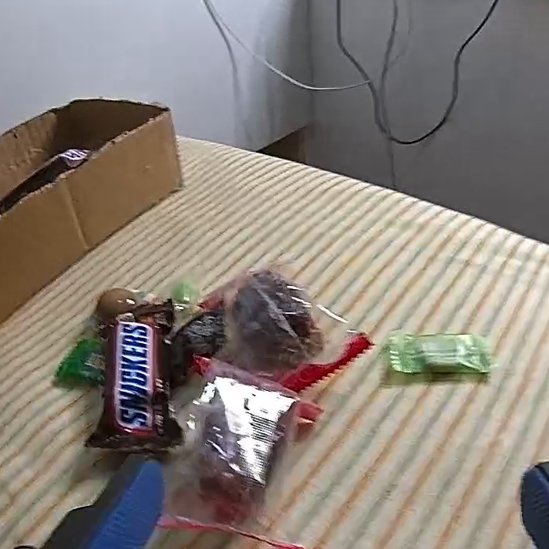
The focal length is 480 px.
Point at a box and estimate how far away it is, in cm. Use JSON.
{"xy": [54, 227], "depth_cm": 25.1}
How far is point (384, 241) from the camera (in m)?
0.28
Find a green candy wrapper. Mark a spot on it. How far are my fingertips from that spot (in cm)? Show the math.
Where the fingertips would meet: pixel (340, 464), depth: about 12.9 cm
Green candy wrapper: pixel (439, 351), depth: about 21.8 cm
Forward = object depth - fingertip depth = 21.8 - 12.9 = 8.9 cm
Right of the fingertips: about 4.7 cm
Down from the fingertips: about -2.8 cm
Total distance = sqrt(forward^2 + right^2 + down^2) = sqrt(8.9^2 + 4.7^2 + (-2.8)^2) = 10.4 cm
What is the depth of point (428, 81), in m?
0.57
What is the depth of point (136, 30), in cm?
42.3
